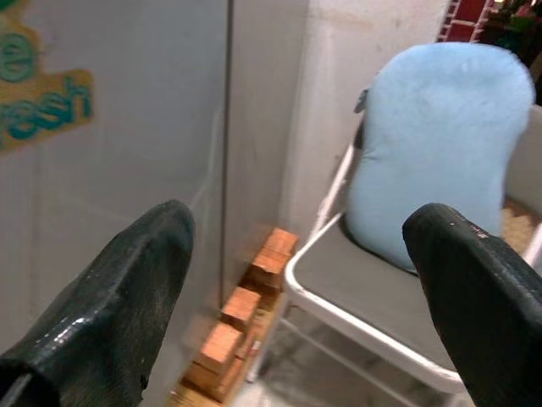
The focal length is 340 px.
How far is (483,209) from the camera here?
633 mm

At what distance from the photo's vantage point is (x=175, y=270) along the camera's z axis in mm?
86

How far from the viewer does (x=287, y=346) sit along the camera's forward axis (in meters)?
0.950

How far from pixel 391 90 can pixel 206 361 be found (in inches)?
27.85

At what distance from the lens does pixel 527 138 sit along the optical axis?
644 mm

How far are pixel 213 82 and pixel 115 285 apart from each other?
0.436m

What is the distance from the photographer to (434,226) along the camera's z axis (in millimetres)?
88

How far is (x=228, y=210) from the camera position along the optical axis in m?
0.657

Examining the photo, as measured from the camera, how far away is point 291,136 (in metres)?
0.938

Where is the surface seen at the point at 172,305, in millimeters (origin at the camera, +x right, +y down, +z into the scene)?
(-25, 27, 87)

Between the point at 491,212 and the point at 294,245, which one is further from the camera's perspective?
the point at 294,245

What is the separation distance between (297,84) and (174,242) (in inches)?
32.99

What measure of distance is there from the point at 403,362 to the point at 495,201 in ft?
1.120

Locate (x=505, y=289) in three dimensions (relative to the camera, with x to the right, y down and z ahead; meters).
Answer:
(0.044, 0.017, 0.063)

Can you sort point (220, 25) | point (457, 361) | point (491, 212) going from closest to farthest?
point (457, 361)
point (220, 25)
point (491, 212)

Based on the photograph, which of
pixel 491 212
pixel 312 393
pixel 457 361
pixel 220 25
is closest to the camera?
pixel 457 361

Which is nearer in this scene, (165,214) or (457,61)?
(165,214)

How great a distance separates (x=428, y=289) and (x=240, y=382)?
34.93 inches

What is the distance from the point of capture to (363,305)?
62.1 centimetres

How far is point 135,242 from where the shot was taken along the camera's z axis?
0.072 metres

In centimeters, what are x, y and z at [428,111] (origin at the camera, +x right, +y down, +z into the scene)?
(31.1, -17.4, 66.7)

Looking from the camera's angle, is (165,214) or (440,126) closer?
(165,214)

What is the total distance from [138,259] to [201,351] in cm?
75.4
